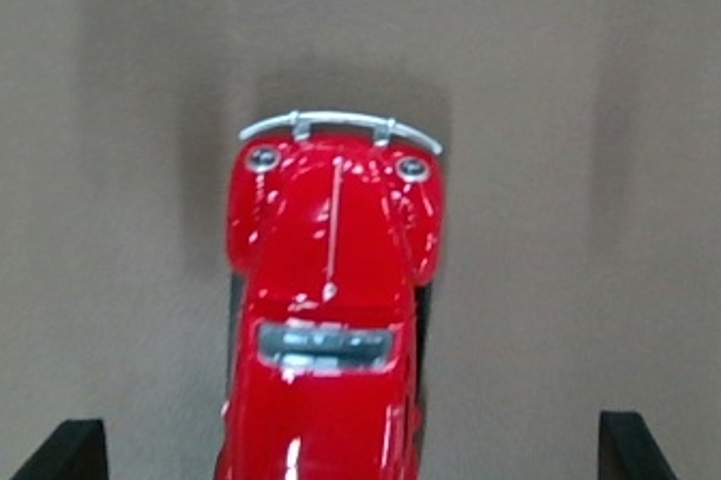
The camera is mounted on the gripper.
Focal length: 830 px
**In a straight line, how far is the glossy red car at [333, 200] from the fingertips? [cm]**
5 cm

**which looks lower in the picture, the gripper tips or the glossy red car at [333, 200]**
the gripper tips

